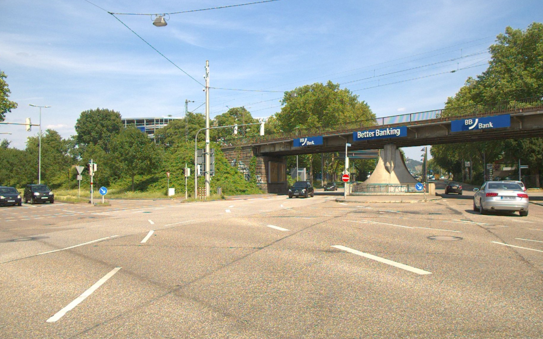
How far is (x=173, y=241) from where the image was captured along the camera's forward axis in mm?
10707

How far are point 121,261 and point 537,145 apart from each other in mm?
63168

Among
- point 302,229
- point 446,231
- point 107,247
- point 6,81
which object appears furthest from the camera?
point 6,81

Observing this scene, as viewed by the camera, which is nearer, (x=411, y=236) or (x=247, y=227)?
(x=411, y=236)

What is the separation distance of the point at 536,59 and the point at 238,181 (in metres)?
46.9

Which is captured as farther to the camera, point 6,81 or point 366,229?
point 6,81

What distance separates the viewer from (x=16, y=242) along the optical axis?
12.0 meters

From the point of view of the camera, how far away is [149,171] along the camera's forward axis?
63259mm

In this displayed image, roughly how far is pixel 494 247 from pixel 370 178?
38.5 meters

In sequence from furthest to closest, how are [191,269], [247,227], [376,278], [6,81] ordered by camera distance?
[6,81] > [247,227] > [191,269] > [376,278]

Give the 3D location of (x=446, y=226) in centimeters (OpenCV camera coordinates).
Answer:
(473, 148, 1286)

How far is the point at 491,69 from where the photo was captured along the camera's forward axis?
7248 centimetres

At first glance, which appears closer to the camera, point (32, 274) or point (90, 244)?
point (32, 274)

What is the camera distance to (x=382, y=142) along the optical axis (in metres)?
50.0

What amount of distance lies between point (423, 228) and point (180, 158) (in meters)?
59.3

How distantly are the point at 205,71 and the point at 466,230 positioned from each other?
126ft

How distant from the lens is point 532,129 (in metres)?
37.8

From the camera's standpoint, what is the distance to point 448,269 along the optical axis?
7.05 m

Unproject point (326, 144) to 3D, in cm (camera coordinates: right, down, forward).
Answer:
(618, -275, 5404)

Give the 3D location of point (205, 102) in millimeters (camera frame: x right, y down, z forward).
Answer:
(-6453, -6323, 47024)

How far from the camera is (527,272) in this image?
6.72 meters

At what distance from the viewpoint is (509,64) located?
70.7 m

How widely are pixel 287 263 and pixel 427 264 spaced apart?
2.19 metres
